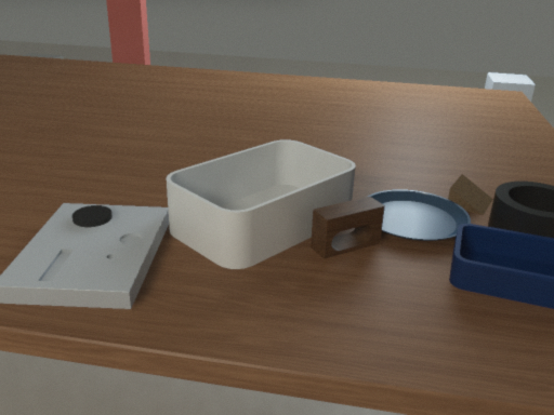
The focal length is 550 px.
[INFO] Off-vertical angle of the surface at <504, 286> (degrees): 0 degrees
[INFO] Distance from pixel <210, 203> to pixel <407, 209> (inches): 11.5 inches
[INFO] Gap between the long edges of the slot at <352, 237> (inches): 1.0 inches
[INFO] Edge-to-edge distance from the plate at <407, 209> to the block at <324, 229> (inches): 0.2 inches
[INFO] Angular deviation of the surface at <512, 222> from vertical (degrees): 0 degrees
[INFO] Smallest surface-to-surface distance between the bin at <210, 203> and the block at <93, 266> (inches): 0.2 inches
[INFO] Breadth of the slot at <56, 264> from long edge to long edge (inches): 0.5 inches
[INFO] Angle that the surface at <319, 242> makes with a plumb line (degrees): 0 degrees
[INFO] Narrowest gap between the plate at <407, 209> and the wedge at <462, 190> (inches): 0.2 inches
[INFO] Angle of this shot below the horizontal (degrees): 26 degrees
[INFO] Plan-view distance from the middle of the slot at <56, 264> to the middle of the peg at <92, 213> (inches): 4.1 inches
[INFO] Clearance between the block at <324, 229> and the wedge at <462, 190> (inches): 5.9 inches
